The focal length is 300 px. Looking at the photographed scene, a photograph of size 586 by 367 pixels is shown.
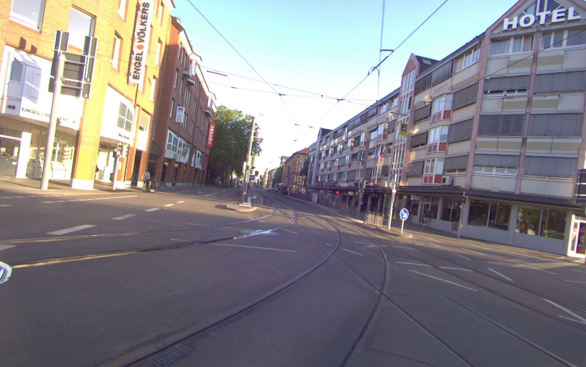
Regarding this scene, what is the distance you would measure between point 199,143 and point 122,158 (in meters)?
32.0

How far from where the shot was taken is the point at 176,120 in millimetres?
35517

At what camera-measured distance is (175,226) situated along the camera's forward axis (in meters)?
8.97

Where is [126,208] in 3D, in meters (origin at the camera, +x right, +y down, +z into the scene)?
(-6.64, 0.64, 11.90)

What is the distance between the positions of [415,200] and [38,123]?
34.1m

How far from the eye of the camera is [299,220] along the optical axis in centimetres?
1668

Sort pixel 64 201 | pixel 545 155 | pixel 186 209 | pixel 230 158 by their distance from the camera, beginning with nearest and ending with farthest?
pixel 64 201 → pixel 186 209 → pixel 545 155 → pixel 230 158

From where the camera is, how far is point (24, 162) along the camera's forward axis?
59.4 feet

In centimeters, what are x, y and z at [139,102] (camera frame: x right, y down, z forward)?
(-1258, -695, 2443)

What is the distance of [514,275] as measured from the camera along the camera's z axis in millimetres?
8904

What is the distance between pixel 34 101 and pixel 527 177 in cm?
3177

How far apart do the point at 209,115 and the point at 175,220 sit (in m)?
51.5

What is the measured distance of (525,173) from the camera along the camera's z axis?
73.7 feet

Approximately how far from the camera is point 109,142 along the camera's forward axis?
79.1 feet

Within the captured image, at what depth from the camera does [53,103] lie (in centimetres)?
1427

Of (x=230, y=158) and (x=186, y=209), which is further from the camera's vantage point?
(x=230, y=158)

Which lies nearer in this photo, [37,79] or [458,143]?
[37,79]

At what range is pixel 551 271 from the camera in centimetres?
1167

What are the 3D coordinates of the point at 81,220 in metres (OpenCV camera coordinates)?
(-5.77, 0.73, 8.17)

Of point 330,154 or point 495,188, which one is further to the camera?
point 330,154

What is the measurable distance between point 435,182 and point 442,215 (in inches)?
122

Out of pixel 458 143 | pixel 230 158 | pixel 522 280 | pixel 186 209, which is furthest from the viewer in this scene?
pixel 230 158

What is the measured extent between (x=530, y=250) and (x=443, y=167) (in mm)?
9762
